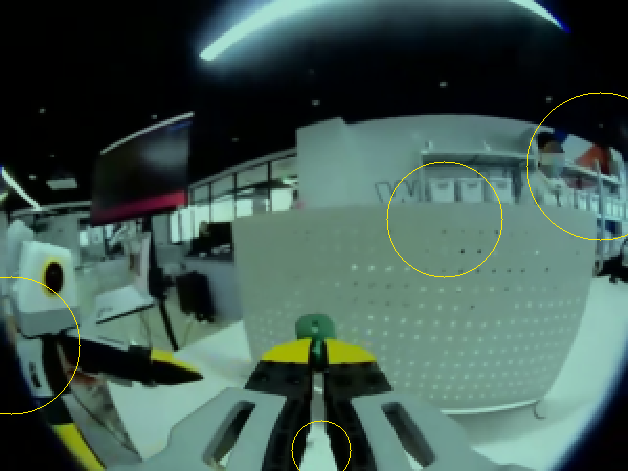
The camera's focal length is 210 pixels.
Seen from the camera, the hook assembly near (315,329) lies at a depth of 0.12 m.
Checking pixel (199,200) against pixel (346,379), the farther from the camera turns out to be pixel (199,200).
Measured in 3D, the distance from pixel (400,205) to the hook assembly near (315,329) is 0.20 m.
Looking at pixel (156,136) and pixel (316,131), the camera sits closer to pixel (156,136).
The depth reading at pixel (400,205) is 0.26 m.
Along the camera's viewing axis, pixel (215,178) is 4.59 m out.
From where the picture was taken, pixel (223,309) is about 2.31 m away.
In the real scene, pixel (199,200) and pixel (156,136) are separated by 5.15 m, point to point.
